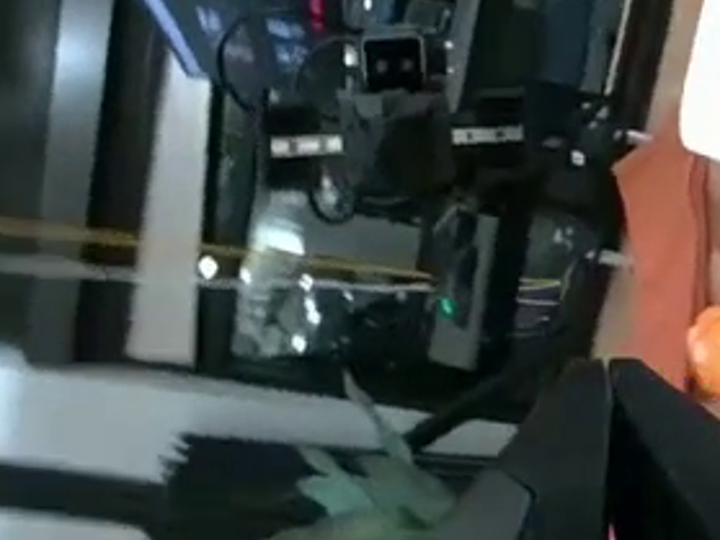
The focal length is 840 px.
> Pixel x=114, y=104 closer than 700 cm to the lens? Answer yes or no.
yes
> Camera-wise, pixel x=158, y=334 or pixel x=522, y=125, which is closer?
Pixel x=522, y=125 is nearer.
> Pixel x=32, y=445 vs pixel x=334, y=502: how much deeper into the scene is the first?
The gap is 304.7 cm.
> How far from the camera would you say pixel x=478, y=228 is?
Roughly 116.9 cm from the viewpoint.
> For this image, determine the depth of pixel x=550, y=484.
Approximately 6.9 cm.
